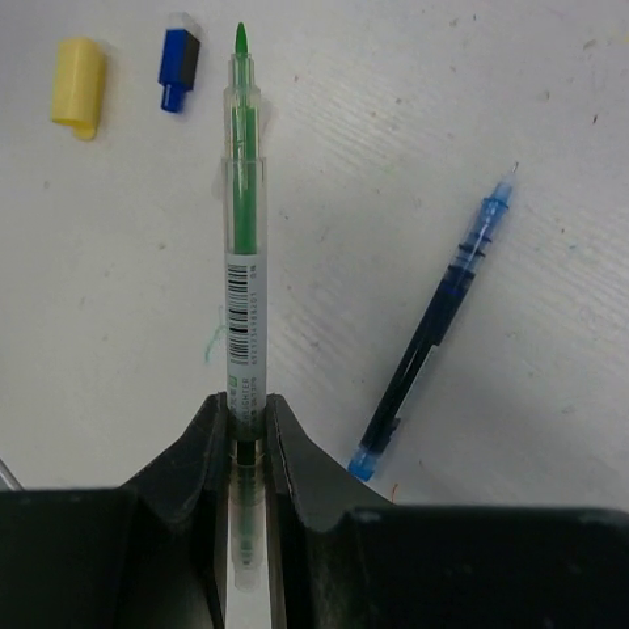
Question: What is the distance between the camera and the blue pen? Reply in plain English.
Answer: Around 7.1 in.

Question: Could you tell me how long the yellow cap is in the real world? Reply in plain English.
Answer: About 1.6 in.

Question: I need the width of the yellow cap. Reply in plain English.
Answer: I'd estimate 0.9 in.

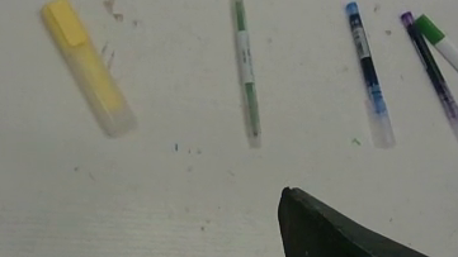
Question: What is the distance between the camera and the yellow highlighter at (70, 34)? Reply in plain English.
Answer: Around 14.7 in.

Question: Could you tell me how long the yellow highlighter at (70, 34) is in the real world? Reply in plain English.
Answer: About 4.6 in.

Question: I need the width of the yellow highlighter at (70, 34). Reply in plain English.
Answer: I'd estimate 0.9 in.

